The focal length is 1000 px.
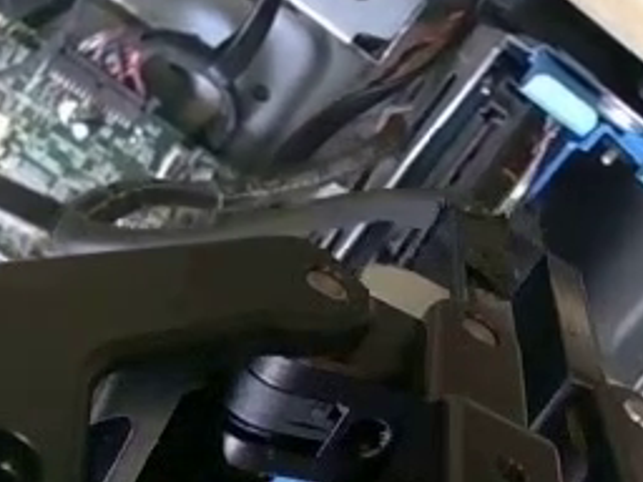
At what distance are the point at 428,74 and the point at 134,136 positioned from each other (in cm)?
13.1

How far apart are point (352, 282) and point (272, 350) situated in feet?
0.051

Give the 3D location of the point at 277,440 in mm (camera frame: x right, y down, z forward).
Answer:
(-5, 22, 109)

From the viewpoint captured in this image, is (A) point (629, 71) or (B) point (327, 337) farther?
(A) point (629, 71)

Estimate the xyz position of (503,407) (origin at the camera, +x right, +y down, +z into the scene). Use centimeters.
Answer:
(1.9, 1.8, 10.3)

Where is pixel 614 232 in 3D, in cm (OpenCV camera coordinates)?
(8.3, -0.3, 27.7)

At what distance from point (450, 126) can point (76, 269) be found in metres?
0.128

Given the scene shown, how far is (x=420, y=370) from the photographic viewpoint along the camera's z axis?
0.107 meters

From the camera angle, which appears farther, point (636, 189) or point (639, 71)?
point (636, 189)

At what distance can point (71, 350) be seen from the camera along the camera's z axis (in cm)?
8.4

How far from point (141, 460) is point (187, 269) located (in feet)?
0.066

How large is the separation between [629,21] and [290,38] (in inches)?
6.94

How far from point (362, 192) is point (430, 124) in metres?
0.021

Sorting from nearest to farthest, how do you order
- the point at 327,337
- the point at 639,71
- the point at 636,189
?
the point at 327,337 → the point at 639,71 → the point at 636,189

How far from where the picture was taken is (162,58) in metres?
0.330

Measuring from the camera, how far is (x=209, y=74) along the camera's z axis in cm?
33.1

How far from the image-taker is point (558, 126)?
206 mm

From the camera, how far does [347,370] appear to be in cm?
10.6

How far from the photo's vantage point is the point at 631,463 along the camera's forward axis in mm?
105

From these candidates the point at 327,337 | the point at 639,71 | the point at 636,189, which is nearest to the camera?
the point at 327,337

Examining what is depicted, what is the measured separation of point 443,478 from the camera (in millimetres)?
84

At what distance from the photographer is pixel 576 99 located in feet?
0.634
